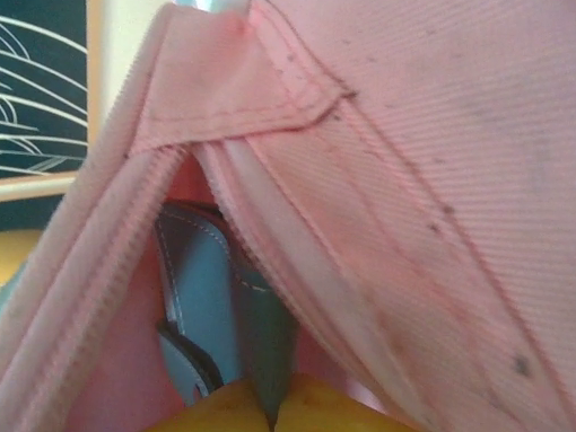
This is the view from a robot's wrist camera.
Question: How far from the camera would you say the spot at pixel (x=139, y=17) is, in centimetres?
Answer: 41.5 cm

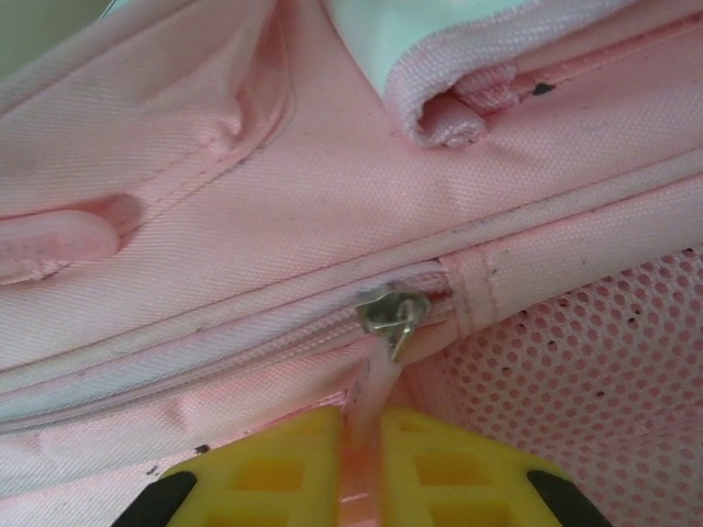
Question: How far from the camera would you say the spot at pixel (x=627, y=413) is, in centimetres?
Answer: 10.2 cm

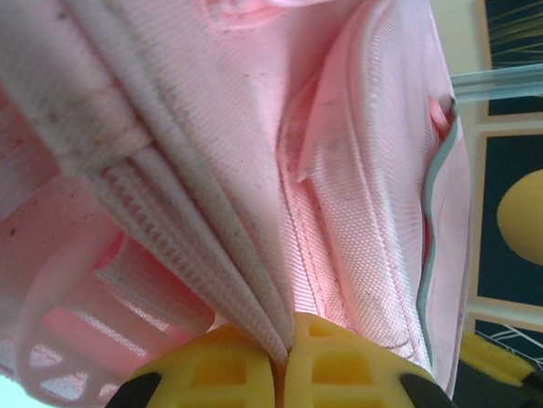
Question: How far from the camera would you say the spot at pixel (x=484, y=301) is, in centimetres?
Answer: 66.3 cm

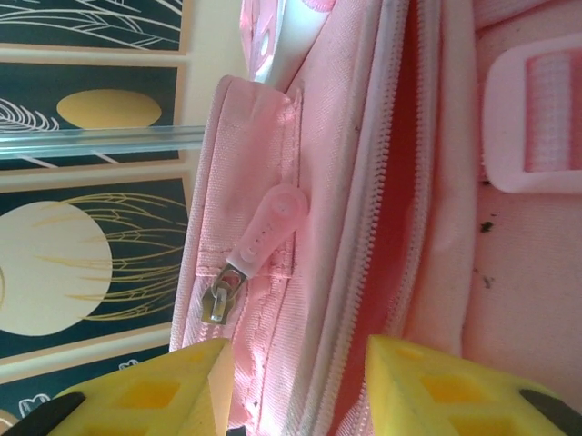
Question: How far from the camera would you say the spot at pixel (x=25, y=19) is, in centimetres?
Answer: 44.7 cm

